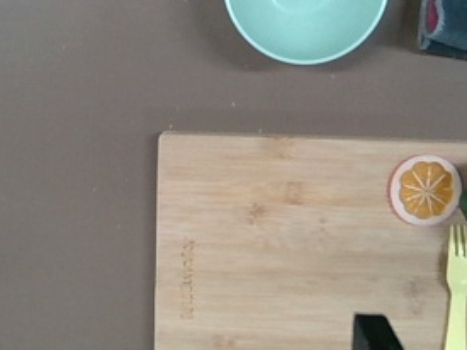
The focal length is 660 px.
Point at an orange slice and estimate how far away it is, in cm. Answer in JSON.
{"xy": [425, 187], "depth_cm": 52.0}
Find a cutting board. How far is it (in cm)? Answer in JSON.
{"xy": [284, 243], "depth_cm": 53.4}
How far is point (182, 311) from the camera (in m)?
0.545
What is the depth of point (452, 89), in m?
0.529
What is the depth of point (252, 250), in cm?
53.5
